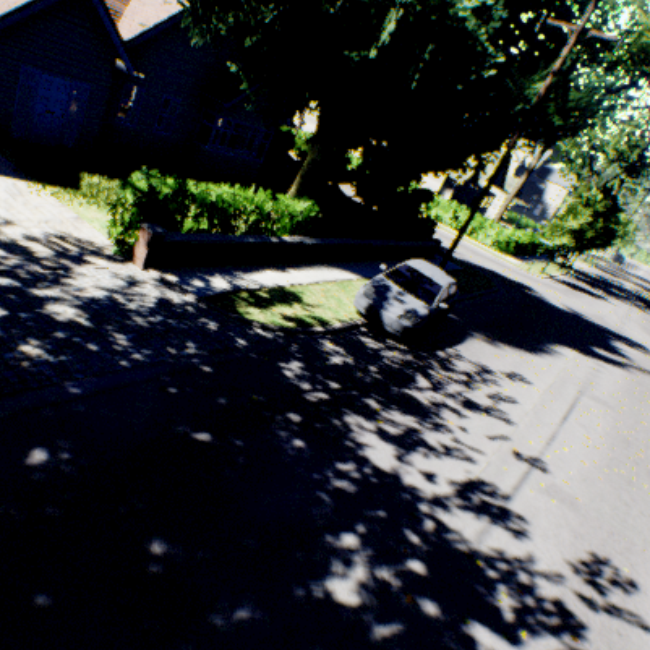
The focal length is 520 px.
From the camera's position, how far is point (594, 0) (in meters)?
16.3

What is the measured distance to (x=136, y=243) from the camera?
11.2 m

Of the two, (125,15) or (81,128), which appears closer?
(81,128)

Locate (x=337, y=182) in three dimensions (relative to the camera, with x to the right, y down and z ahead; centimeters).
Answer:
(50, -770, 2866)

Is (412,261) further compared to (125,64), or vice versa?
(125,64)

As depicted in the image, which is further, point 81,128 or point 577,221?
point 577,221

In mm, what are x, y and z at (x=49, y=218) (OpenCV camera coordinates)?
(-6553, -2545, 11507)

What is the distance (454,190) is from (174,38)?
37.3 metres

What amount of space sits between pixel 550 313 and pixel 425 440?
788 inches

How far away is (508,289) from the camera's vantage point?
2907 centimetres

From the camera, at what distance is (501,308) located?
78.8ft

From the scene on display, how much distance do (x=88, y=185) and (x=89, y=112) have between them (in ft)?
15.2

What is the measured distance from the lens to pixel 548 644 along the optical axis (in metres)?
6.83

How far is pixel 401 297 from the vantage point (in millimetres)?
14365

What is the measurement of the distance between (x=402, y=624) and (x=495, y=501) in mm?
3864

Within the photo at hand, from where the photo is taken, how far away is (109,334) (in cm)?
826

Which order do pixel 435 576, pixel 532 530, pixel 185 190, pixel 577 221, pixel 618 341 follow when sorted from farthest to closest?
pixel 577 221 > pixel 618 341 > pixel 185 190 > pixel 532 530 > pixel 435 576

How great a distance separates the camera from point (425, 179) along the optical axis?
52887 mm

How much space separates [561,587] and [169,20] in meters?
21.0

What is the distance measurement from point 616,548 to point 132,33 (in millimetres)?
20783

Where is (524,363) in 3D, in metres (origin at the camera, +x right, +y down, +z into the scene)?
(6.17, 1.26, 17.66)

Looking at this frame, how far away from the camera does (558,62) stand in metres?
16.8

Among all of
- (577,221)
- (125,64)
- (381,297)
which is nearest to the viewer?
(381,297)
